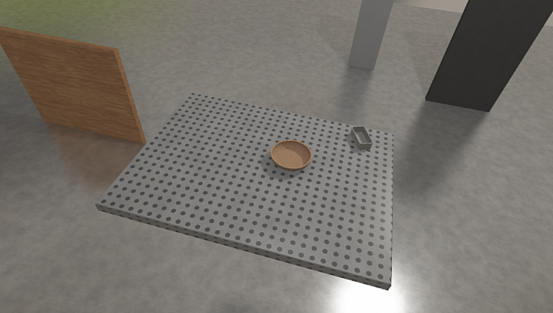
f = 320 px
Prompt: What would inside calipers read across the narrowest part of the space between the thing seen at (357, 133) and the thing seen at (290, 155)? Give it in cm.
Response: 15.6

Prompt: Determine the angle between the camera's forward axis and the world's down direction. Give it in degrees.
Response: 46

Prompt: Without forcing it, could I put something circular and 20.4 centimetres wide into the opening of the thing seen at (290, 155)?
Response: No.

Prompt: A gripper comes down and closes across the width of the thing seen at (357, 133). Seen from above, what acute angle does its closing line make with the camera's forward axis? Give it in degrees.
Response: 81

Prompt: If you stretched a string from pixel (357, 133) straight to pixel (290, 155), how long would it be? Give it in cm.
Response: 24.7

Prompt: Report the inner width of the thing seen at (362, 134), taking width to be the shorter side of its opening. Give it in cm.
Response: 3.9

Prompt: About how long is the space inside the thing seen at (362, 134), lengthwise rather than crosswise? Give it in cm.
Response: 7.9

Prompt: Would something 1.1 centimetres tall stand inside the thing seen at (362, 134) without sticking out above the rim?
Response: Yes.

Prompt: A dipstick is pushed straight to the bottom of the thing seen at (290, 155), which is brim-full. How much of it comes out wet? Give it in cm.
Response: 2.2

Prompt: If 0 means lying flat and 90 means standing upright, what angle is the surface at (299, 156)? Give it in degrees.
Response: 1

